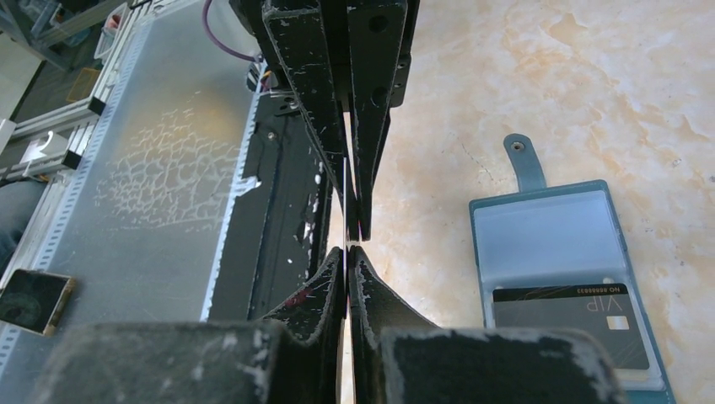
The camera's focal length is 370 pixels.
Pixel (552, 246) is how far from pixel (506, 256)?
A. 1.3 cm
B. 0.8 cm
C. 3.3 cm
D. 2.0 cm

C

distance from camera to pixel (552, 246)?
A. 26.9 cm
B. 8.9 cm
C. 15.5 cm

A

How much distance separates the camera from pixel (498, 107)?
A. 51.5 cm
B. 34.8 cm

B

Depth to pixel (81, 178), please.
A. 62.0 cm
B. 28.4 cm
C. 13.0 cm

A

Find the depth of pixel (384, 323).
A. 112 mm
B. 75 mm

B

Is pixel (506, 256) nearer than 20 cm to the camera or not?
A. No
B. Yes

A

